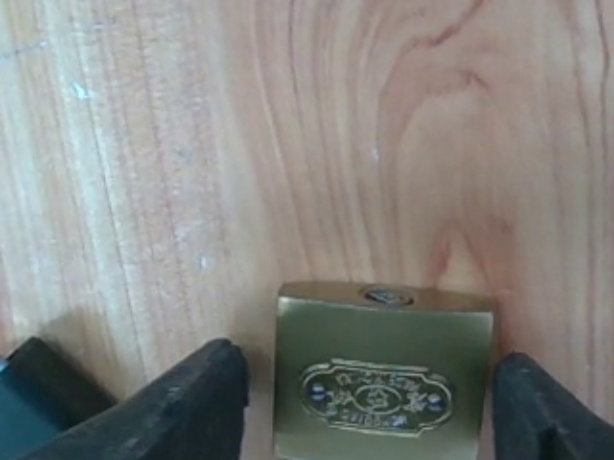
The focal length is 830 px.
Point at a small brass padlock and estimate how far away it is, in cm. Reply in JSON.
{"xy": [380, 345], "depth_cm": 13.7}
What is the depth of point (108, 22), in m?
0.14
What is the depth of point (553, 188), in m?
0.14
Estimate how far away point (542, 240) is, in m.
0.14
